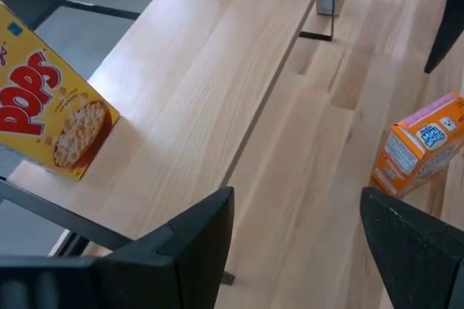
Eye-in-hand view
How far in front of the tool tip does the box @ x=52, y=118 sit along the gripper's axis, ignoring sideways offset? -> Around 0.12 m
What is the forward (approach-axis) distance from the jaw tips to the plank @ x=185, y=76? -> Around 0.20 m
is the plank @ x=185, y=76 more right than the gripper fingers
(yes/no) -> No
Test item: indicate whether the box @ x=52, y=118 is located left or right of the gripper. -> Left
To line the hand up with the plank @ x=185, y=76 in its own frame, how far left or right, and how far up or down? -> Left 0.10 m, then up 0.03 m
